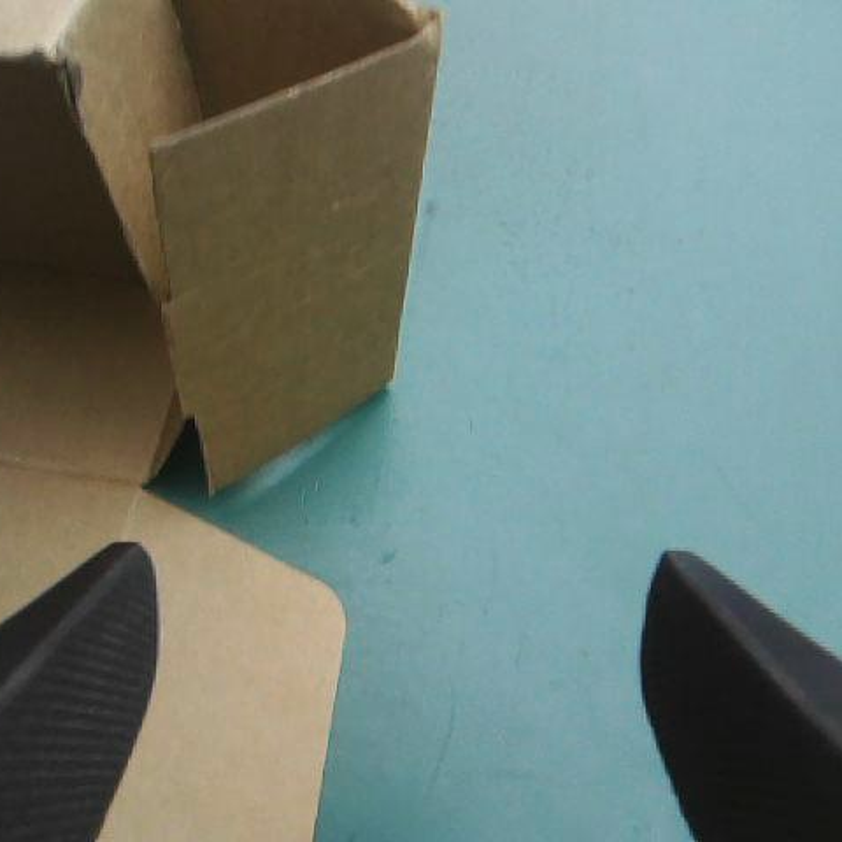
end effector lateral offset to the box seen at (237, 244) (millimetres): left: 48
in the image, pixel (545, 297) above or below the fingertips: above
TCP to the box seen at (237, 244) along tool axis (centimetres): 15.3
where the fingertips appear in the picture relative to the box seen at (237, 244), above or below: below
